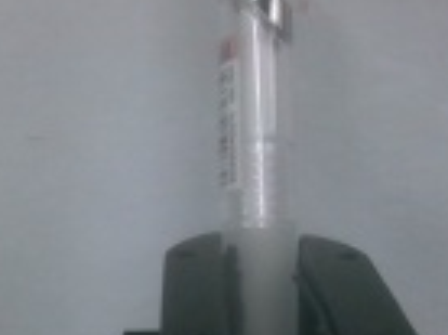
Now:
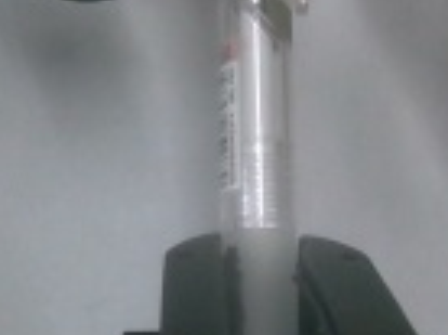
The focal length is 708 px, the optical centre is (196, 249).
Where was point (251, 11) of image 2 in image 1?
moved
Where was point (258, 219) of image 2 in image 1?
moved
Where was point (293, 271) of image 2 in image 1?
on the gripper
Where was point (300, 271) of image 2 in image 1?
on the gripper
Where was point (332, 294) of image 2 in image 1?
on the gripper
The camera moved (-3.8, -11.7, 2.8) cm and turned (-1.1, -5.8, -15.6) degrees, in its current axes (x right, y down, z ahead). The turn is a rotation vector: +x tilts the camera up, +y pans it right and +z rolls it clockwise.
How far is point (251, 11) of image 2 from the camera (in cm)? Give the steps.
Match in image 1: it moved, so can't triangulate
Depth by eye ≈ 9.0 cm
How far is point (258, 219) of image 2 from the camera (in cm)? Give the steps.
Match in image 1: it moved, so can't triangulate
Depth by eye ≈ 8.5 cm
